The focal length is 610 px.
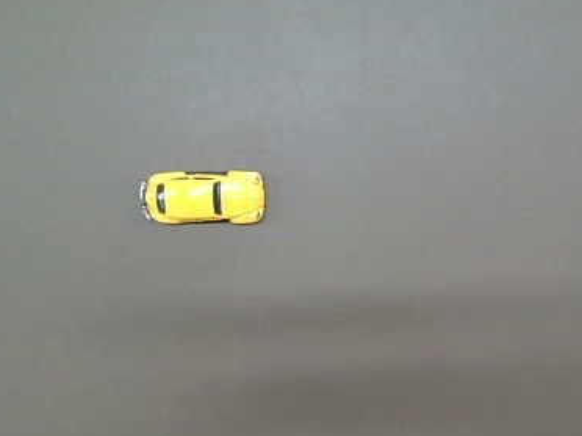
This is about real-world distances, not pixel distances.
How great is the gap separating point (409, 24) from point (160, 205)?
273 mm

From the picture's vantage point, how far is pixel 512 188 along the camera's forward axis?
1.809 feet

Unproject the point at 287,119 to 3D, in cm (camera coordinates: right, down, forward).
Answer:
(-0.2, -8.8, 56.2)

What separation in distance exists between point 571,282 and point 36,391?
529 mm

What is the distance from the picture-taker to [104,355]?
59.5 cm

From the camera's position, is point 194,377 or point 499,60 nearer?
point 499,60

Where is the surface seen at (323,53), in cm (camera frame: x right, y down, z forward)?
(3.0, -14.6, 55.4)

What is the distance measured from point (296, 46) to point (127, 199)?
208 millimetres

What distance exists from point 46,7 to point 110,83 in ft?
0.274

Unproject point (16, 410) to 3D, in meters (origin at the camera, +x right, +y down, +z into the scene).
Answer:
(-0.267, 0.189, 0.605)

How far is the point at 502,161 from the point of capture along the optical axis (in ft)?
1.804

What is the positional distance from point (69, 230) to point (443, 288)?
0.355 metres

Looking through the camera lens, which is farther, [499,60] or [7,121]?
[7,121]

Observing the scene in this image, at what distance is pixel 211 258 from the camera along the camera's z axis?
0.579 meters

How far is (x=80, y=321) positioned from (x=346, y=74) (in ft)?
1.119

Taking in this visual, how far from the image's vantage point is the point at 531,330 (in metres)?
0.562

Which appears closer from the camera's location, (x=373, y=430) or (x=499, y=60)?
(x=499, y=60)

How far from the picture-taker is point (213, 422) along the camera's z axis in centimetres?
59.3

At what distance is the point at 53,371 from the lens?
59.9cm

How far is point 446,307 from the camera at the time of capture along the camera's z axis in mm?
566

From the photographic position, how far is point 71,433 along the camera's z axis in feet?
1.981
